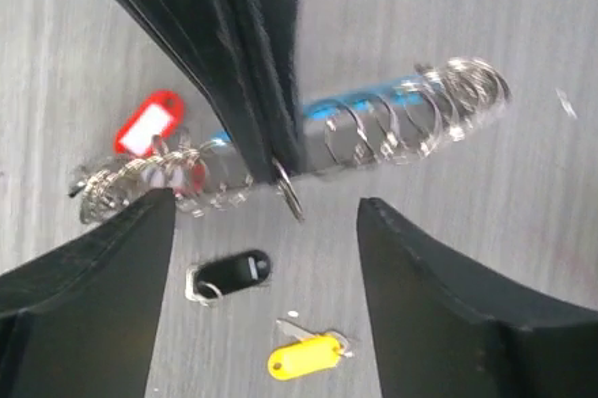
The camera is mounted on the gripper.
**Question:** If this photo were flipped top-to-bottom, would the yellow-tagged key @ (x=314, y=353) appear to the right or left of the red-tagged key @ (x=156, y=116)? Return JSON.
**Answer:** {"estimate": "right"}

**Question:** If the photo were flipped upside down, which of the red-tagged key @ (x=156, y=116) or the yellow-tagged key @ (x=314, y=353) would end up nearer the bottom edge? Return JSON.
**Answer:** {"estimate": "the red-tagged key"}

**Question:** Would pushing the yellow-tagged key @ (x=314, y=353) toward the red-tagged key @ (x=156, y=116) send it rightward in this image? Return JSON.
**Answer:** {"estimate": "no"}

